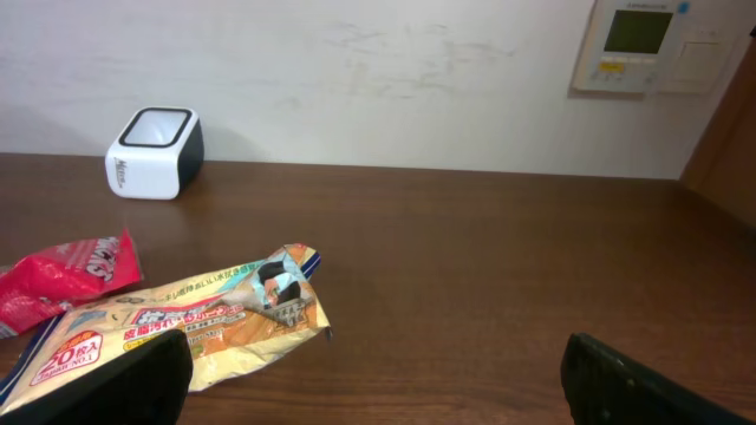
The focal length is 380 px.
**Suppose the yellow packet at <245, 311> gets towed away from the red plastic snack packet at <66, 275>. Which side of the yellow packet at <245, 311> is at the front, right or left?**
Right.

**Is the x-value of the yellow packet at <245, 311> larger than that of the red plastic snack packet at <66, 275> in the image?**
Yes.

